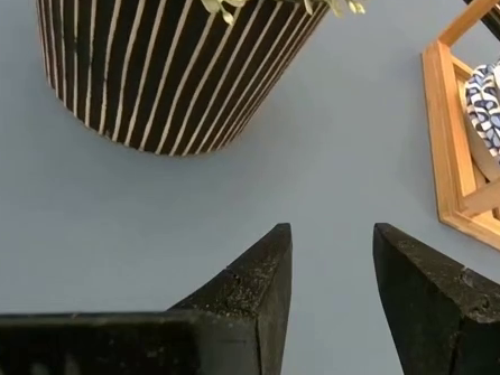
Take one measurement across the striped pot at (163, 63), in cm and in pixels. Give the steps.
Physical span ~ 11.5 cm
Edges: (41, 40), (273, 85)
Apparent span = sqrt((273 - 41)**2 + (85 - 40)**2) = 236 px
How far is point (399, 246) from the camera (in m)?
0.088
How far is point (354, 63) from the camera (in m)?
0.363
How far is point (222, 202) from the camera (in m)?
0.218
